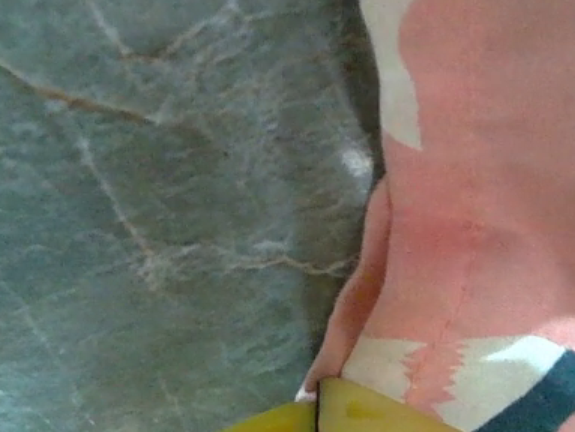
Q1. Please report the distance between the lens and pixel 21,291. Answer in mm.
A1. 73 millimetres

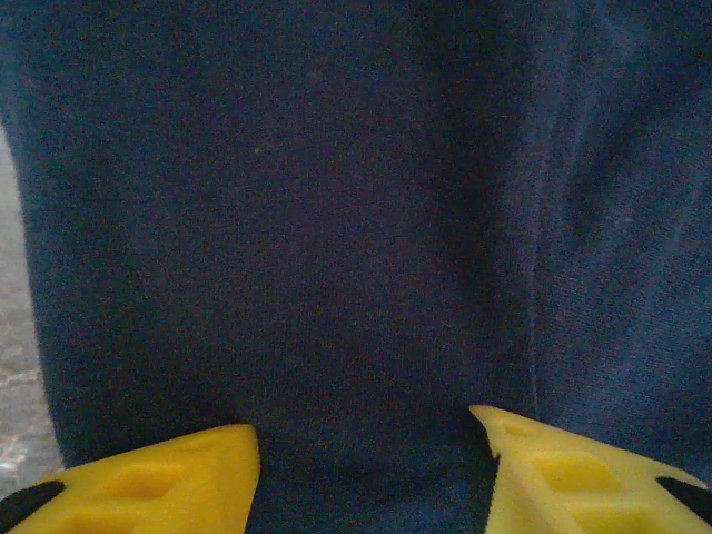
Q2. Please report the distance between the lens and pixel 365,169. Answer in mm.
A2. 87 millimetres

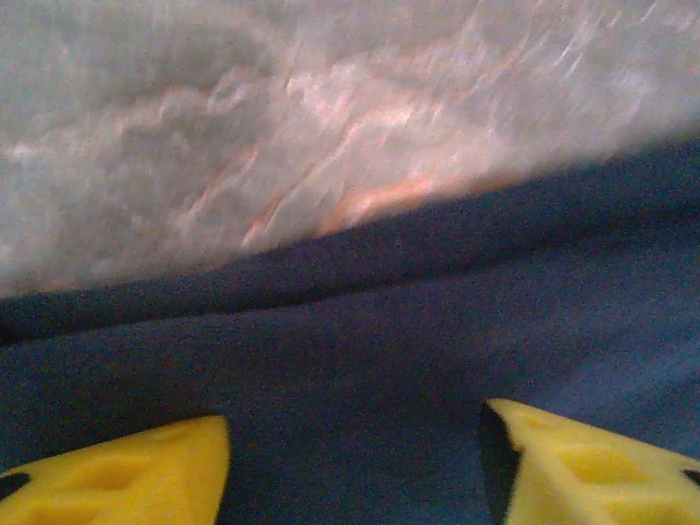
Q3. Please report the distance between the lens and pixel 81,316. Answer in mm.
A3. 84 millimetres

